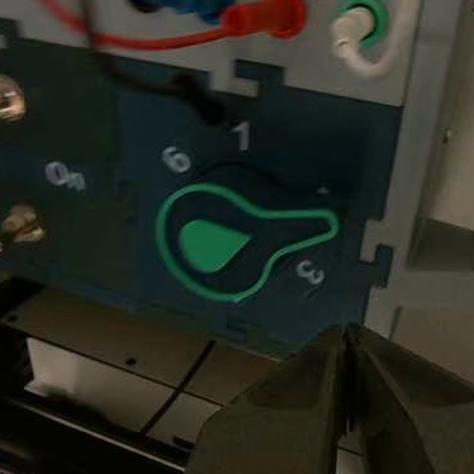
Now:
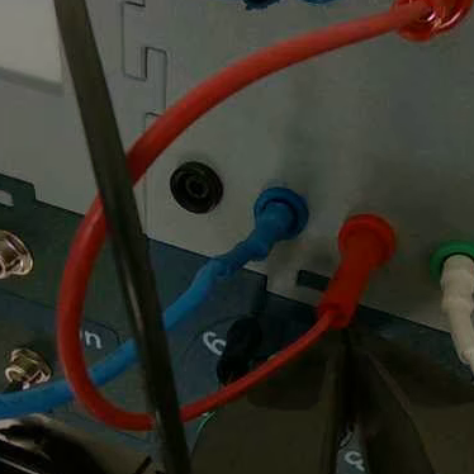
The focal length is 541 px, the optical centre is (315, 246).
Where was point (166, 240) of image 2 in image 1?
[126, 53]
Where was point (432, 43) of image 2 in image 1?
out of view
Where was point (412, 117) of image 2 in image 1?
out of view
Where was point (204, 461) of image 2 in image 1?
on the gripper
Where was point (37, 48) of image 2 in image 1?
out of view
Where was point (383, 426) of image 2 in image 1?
on the gripper
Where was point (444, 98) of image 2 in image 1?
out of view
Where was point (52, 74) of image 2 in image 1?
out of view
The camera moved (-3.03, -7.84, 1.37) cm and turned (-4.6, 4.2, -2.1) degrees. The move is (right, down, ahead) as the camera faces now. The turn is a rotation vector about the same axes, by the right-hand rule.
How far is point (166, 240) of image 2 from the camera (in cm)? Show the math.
In image 1: (126, 53)
Lens distortion: small
Without the rotation = (126, 53) rotated by (4.6, -4.2, 2.1) degrees = (81, -12)
Parallax in y = -12 - 240 = -252 px
Pixels from centre = -12 - 246 = -258 px
Depth = (focal length * move down - pixels from centre * move ahead) / parallax = (541 * (-7.84) - (-258) * 1.37) / (-252) = (-4241.44 - (-353.46)) / (-252) = -3887.98 / (-252) = 15.4 cm
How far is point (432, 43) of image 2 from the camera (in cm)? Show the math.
In image 1: out of view, so can't triangulate
Estimated depth ~ 10.7 cm
